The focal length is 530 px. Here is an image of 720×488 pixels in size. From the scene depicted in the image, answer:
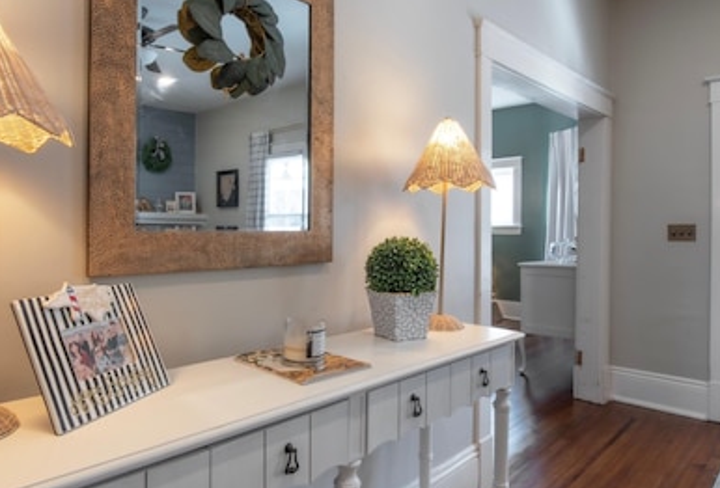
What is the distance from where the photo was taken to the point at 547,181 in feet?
20.3

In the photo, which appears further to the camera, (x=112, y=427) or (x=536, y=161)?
(x=536, y=161)

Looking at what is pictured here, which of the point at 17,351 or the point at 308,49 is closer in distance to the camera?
the point at 17,351

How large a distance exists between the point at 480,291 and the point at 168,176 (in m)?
1.52

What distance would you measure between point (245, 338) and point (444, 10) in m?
1.57

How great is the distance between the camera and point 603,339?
3.58 metres

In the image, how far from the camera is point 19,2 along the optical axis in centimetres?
110

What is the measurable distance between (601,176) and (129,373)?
3401mm

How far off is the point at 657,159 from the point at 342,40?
268 cm

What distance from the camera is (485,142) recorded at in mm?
2411

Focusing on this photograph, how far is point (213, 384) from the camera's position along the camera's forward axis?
116 centimetres

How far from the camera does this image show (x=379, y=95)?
1891 mm

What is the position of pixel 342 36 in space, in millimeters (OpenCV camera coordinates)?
(-56, -683, 1753)

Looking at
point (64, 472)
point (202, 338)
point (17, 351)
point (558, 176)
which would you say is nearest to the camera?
point (64, 472)

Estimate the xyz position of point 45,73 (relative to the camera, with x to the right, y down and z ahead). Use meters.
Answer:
(-0.65, -0.35, 1.13)

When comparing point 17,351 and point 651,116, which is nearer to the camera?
point 17,351

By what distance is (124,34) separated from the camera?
123 cm

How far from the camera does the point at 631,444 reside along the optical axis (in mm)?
2871

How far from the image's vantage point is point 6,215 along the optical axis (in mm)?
1087

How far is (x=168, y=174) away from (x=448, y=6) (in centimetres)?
148

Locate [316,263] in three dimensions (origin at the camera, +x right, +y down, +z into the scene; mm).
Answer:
(-136, 63, 1669)

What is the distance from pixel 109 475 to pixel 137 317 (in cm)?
39

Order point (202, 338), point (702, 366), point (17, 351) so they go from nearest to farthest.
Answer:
point (17, 351) → point (202, 338) → point (702, 366)
